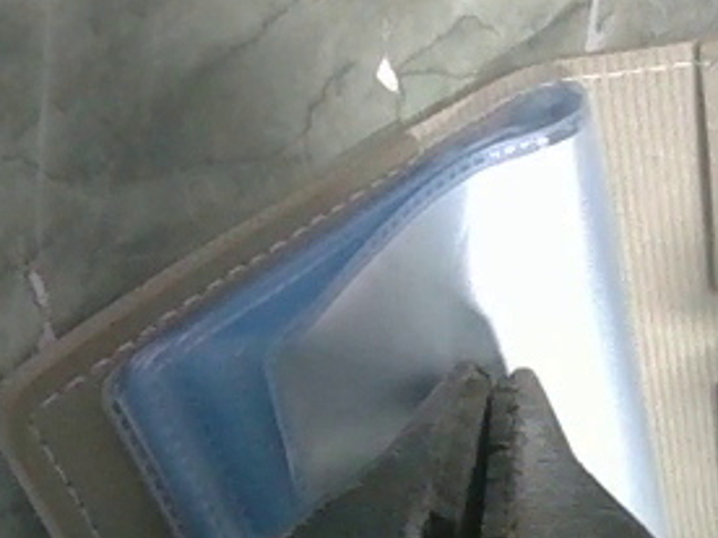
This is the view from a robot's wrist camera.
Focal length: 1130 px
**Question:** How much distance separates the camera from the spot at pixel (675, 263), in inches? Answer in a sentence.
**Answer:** From the viewpoint of this photo, the spot at pixel (675, 263) is 6.5 in away.

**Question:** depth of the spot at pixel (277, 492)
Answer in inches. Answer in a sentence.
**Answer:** From the viewpoint of this photo, the spot at pixel (277, 492) is 5.4 in away.

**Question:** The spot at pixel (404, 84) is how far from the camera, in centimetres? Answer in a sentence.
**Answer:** From where the picture was taken, the spot at pixel (404, 84) is about 13.9 cm away.

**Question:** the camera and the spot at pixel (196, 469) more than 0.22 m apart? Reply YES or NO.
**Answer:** NO

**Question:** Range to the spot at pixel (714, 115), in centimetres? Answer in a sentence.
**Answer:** Relative to the camera, the spot at pixel (714, 115) sits at a depth of 15.5 cm.

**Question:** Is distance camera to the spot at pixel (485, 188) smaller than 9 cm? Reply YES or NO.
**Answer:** NO

